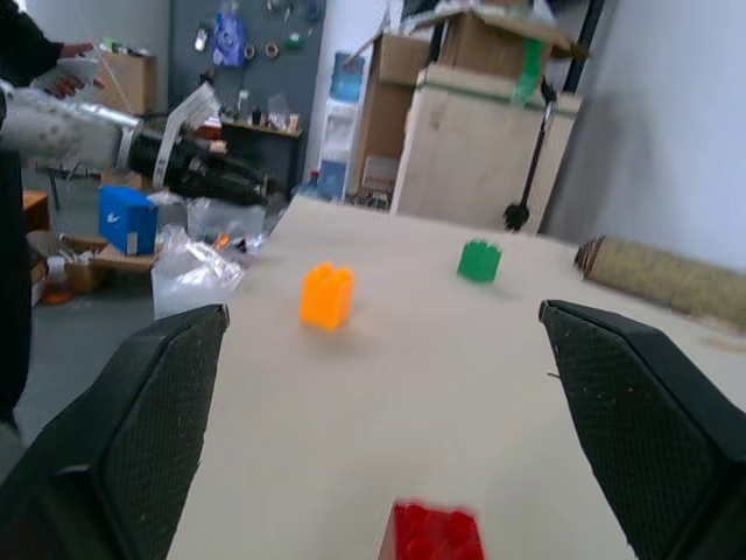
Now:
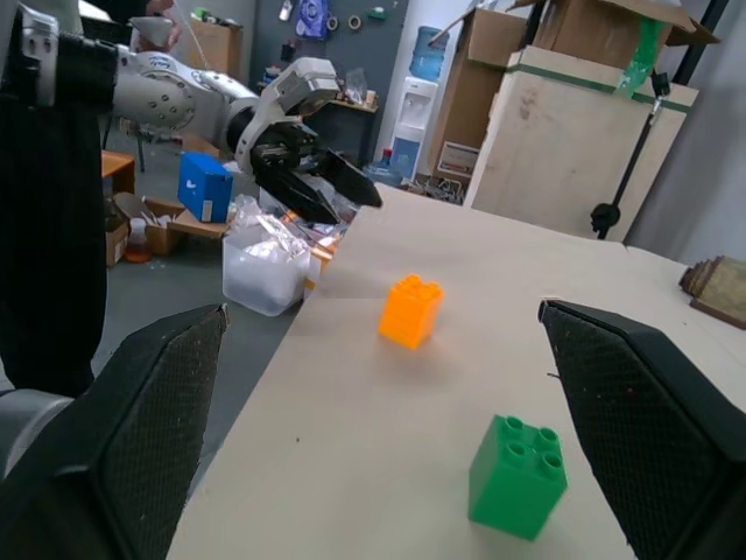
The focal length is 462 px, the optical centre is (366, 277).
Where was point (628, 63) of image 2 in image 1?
[519, 76]
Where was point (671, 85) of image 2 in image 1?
[559, 94]
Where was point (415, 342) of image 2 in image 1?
[333, 323]
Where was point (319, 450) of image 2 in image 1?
[245, 416]
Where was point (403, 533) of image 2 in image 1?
[323, 471]
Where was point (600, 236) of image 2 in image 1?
[513, 232]
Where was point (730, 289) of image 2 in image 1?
[612, 263]
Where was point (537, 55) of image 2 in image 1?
[441, 72]
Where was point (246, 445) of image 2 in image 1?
hidden
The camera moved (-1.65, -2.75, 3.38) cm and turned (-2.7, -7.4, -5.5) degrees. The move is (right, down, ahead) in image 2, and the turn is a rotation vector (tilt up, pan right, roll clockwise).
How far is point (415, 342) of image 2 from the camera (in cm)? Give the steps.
Match in image 1: (333, 323)
Lens distortion: small
Corrected for the turn = (333, 323) rotated by (2.7, 7.4, 5.5) degrees = (389, 301)
Disparity in y = 301 - 342 = -41 px
Pixels from centre = 301 - 277 = 24 px
Depth = (focal length * move down - pixels from centre * move ahead) / disparity = (462 * (-2.75) - 24 * 3.38) / (-41) = (-1270.5 - 81.12) / (-41) = -1351.62 / (-41) = 33.0 cm
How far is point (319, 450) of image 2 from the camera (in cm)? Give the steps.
Match in image 1: (245, 416)
Lens distortion: small
Corrected for the turn = (245, 416) rotated by (2.7, 7.4, 5.5) degrees = (297, 380)
Disparity in y = 380 - 450 = -70 px
Pixels from centre = 380 - 277 = 103 px
Depth = (focal length * move down - pixels from centre * move ahead) / disparity = (462 * (-2.75) - 103 * 3.38) / (-70) = (-1270.5 - 348.14) / (-70) = -1618.64 / (-70) = 23.1 cm
